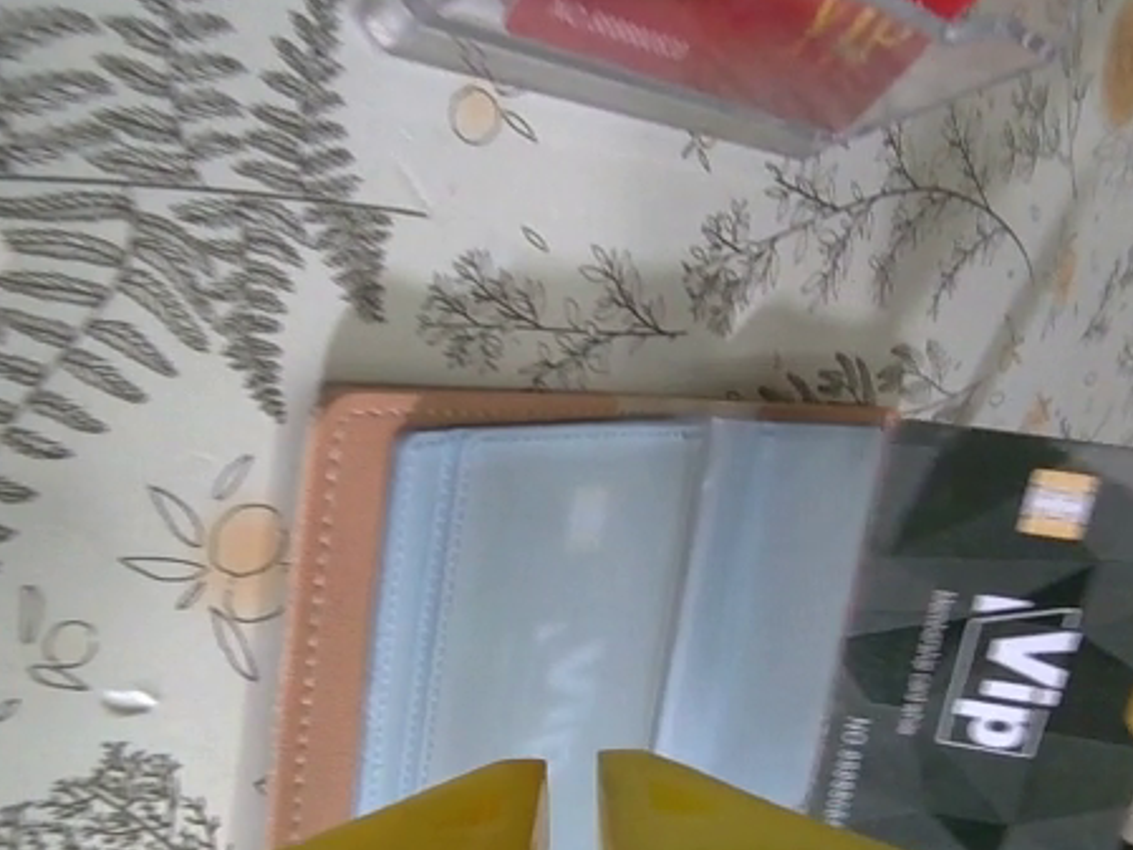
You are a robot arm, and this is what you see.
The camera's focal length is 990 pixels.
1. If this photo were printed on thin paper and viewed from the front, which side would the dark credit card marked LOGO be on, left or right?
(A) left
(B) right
B
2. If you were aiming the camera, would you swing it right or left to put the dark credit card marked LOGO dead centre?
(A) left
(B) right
B
